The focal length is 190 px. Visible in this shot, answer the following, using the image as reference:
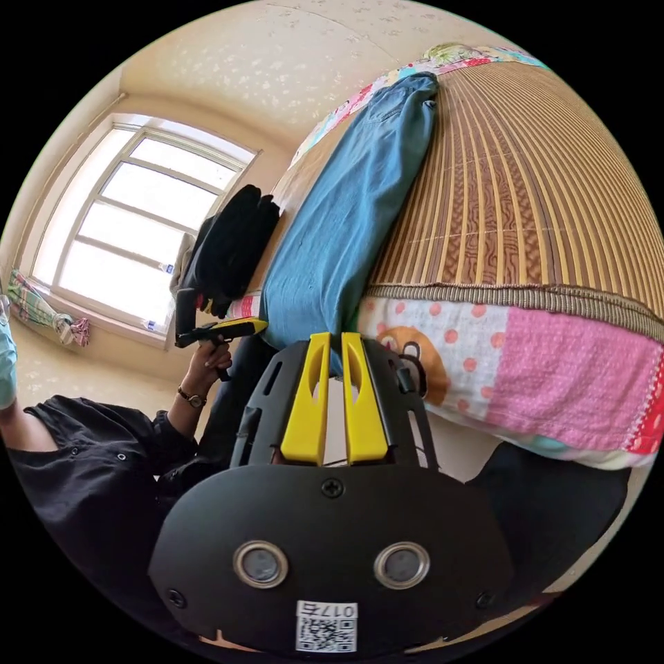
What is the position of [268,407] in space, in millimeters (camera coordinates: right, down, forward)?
(-26, 27, 74)

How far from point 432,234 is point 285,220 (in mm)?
509

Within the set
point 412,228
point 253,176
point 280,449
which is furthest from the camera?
point 253,176

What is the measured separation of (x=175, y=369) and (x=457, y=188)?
2.000m

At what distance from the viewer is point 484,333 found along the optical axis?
93mm

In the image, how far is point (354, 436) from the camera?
0.209 ft

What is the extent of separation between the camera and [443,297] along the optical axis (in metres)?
0.114

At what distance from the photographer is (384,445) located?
6.0 centimetres

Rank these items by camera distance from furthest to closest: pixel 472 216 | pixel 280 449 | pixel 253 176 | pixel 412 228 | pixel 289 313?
pixel 253 176 > pixel 289 313 > pixel 412 228 > pixel 472 216 > pixel 280 449

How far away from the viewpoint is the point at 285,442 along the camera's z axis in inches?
2.42

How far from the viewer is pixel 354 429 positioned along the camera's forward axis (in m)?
0.066

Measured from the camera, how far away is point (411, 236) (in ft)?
0.492

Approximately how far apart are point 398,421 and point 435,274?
0.107 m

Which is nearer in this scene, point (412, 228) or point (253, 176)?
point (412, 228)

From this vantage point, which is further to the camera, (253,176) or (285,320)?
(253,176)

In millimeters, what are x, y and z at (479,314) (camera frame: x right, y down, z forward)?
(89, -16, 95)

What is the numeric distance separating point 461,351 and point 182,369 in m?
1.960

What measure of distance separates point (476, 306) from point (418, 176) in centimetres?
18.2

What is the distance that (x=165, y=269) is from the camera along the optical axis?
4.010ft

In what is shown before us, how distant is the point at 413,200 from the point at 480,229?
93 millimetres

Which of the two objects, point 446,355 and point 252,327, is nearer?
point 446,355

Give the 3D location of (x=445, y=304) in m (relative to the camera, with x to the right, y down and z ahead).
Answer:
(0.076, -0.024, 0.114)

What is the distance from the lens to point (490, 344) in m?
0.090
